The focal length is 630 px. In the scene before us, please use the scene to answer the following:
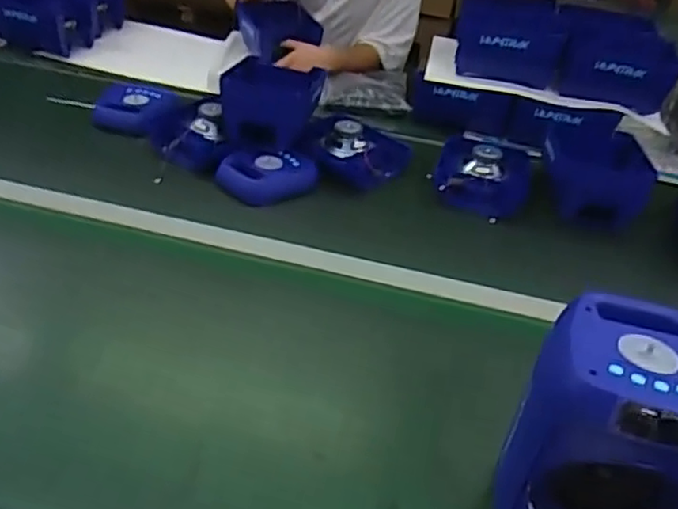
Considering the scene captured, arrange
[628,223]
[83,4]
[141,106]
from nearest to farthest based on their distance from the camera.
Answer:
[628,223] < [141,106] < [83,4]

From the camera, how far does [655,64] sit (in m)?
1.37

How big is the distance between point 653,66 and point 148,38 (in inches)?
53.73

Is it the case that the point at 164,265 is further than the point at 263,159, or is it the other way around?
the point at 263,159

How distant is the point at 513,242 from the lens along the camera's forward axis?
4.127ft

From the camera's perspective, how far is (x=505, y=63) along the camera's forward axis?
1414 millimetres

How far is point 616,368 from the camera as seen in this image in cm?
54.2

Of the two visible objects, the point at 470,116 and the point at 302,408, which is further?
the point at 470,116

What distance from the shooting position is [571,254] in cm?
125.0

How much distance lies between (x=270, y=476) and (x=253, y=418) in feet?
0.29

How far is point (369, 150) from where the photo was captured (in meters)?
1.28

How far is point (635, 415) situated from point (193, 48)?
1659 millimetres

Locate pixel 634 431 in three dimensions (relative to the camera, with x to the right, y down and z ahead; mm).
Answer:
(240, 143, 514)

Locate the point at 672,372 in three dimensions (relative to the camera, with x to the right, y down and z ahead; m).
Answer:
(0.293, 0.103, 0.556)

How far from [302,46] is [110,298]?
954 millimetres

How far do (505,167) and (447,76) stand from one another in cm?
30.9

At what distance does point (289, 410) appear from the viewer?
3.087 feet

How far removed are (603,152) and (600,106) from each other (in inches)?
9.88

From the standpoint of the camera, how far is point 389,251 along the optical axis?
1281 mm

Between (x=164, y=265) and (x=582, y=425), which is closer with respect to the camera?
(x=582, y=425)

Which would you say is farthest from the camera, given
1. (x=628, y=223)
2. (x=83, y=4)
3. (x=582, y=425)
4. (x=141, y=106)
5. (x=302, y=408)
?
(x=83, y=4)

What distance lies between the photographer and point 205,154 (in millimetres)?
1238

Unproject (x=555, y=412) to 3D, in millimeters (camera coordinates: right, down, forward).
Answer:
(192, 140, 560)
